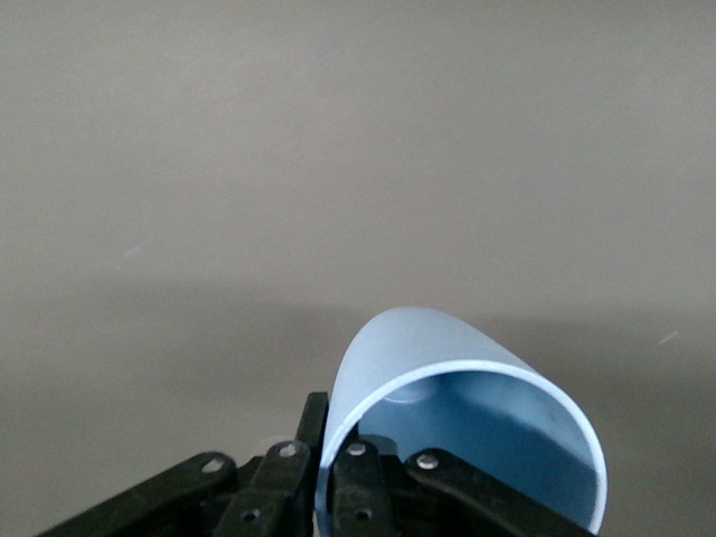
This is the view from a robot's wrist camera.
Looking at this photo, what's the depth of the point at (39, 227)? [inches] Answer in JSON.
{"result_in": 15.6}
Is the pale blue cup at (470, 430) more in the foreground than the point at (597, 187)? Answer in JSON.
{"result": true}
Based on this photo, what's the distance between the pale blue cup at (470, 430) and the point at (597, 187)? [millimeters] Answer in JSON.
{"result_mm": 211}
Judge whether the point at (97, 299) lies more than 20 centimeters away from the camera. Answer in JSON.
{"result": true}
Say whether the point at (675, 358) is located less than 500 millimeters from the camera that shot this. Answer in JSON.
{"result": true}
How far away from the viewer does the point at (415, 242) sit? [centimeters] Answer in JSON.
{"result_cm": 33.7}
